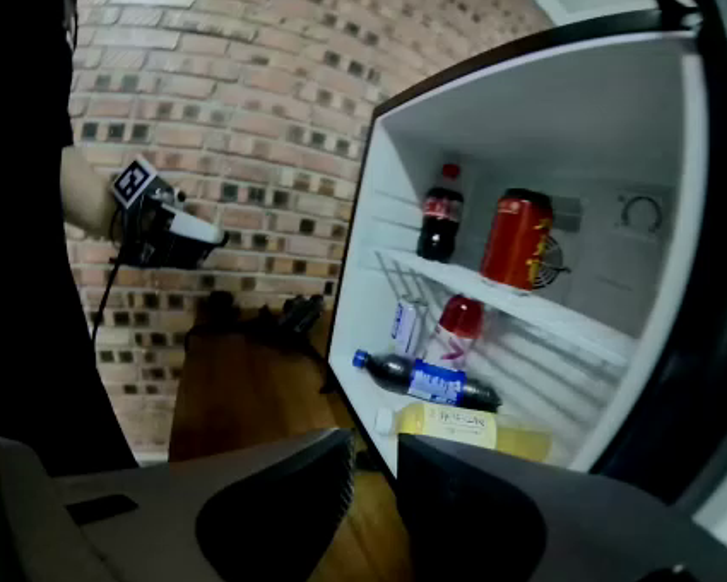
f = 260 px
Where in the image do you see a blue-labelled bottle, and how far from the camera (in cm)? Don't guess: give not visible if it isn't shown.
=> 433,380, 33.2 cm
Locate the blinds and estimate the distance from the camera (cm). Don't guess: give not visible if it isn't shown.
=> not visible
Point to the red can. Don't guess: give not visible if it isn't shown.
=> 519,237
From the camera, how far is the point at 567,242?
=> Depth: 26.8 cm.
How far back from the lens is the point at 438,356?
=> Its depth is about 38.5 cm.
